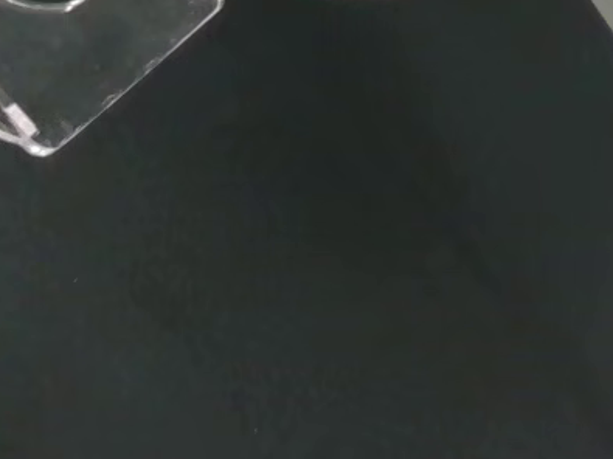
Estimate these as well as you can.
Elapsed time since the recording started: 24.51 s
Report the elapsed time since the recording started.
24.51 s
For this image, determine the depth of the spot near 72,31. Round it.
about 8 in
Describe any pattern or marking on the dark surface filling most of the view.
It is nearly plain, with faint darker smudges and a few tiny pale specks.
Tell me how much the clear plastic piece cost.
I can't tell what it cost from the photo.
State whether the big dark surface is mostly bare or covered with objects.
The dark surface is mostly bare.
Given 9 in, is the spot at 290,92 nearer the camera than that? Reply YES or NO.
NO
